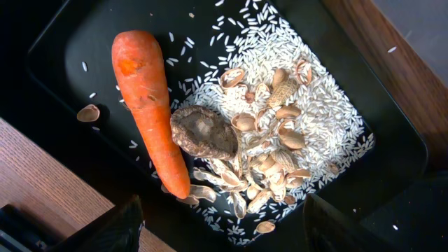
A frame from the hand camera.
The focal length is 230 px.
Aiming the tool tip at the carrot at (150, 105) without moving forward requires 2 in to the left and 1 in up.
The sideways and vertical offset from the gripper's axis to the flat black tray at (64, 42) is 5 in to the left and 2 in up.
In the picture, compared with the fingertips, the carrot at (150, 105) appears higher.
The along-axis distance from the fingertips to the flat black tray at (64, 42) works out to 4 in.
